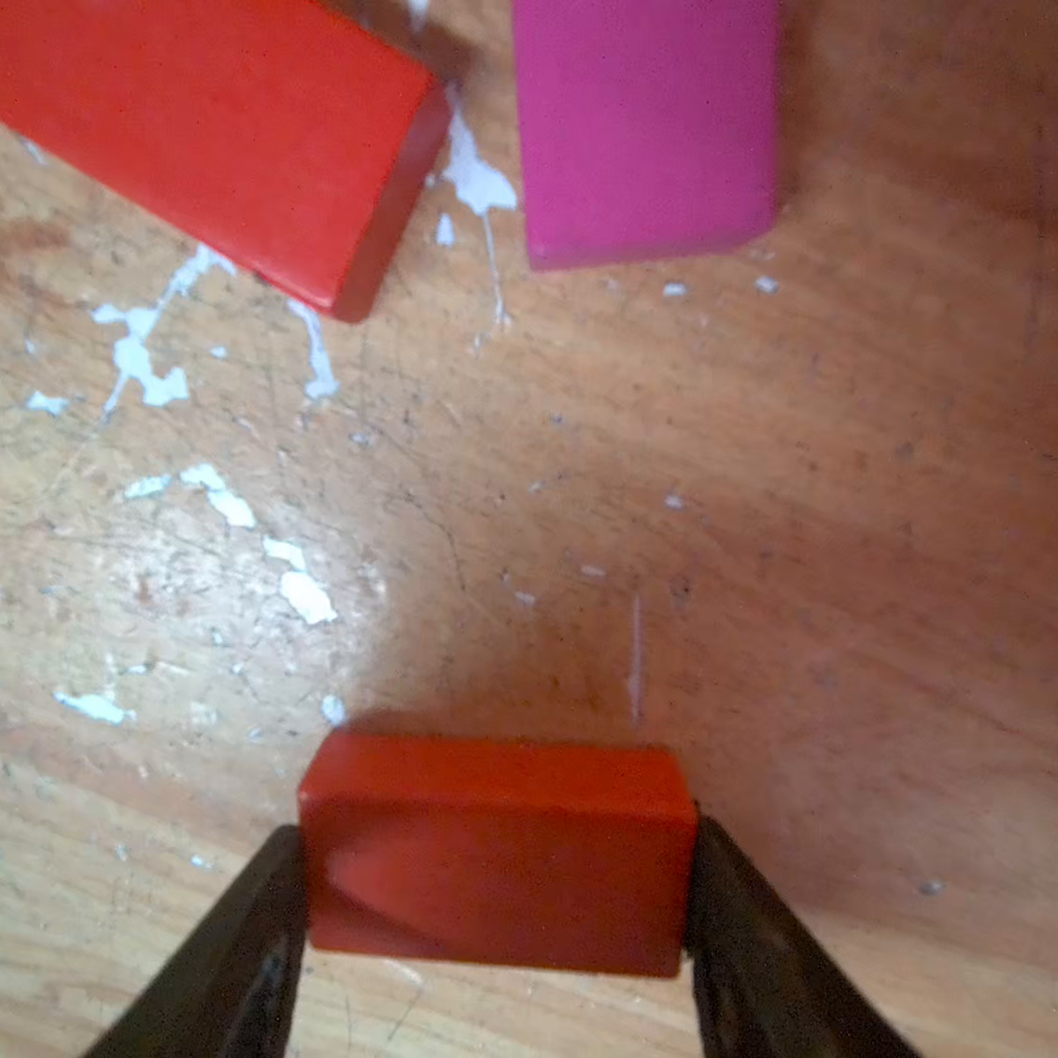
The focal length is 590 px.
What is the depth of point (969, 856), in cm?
9.9
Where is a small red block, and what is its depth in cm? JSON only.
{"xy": [495, 851], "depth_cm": 8.7}
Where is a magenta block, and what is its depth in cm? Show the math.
Pixel: (649, 128)
Edges: (519, 135), (780, 135)
Apparent size = 780 − 519 = 261 px
Physical size ≈ 2.9 cm
Distance from the camera = focal length × physical size ÷ apparent size = 590 × 2.9 ÷ 261 = 6.6 cm
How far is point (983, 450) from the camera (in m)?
0.085
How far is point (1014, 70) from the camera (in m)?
0.076
